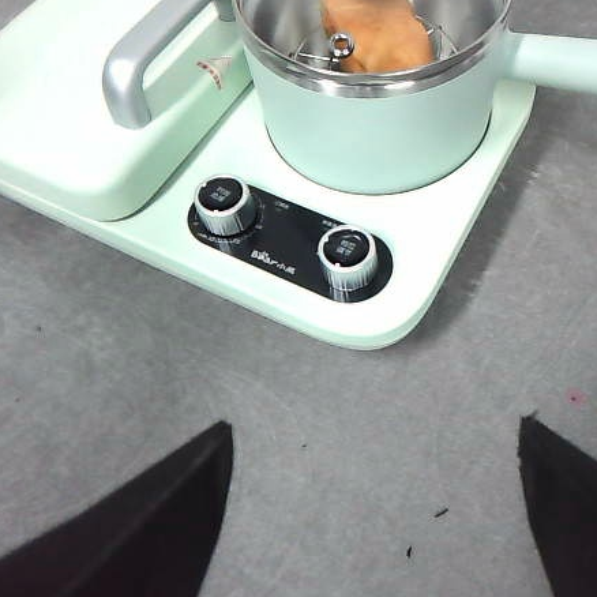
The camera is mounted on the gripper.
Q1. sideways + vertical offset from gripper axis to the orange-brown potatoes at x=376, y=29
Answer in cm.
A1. Right by 0.1 centimeters, up by 8.5 centimeters

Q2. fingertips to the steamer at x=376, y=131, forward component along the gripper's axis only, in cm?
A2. Around 24.4 centimeters

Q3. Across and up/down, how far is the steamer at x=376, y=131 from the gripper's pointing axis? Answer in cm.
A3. Right by 0.1 centimeters, up by 3.2 centimeters

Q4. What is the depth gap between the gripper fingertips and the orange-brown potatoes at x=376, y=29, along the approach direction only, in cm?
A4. Around 27.2 centimeters

